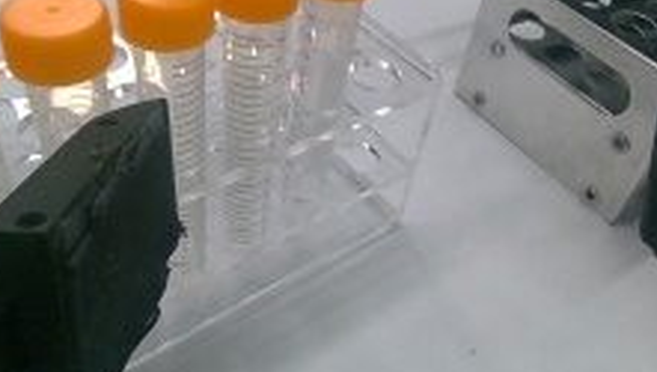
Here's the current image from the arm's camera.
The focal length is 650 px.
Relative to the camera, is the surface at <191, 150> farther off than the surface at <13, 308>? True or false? true
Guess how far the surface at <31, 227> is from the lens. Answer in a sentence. I'd say 0.066m.
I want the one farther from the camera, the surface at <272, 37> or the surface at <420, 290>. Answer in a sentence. The surface at <420, 290> is further away.
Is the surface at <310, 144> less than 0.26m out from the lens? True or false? true
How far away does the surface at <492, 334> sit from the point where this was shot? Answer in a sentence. The depth is 0.229m.
